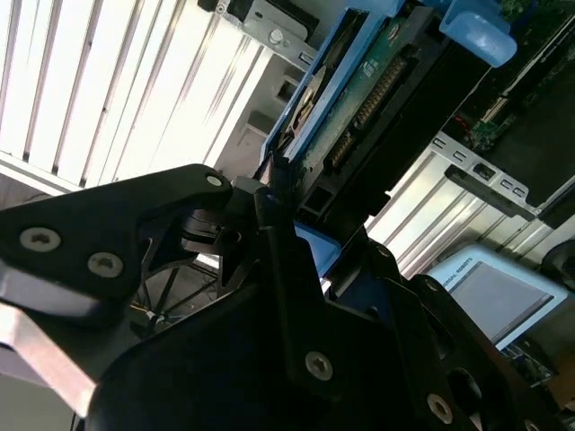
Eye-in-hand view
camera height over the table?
about 17.9 inches
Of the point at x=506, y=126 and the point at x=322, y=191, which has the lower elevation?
the point at x=506, y=126
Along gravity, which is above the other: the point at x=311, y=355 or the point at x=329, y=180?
the point at x=311, y=355
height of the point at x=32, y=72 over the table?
about 0.0 inches
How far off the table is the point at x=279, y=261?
about 15.3 inches
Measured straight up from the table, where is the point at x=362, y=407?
about 16.4 inches
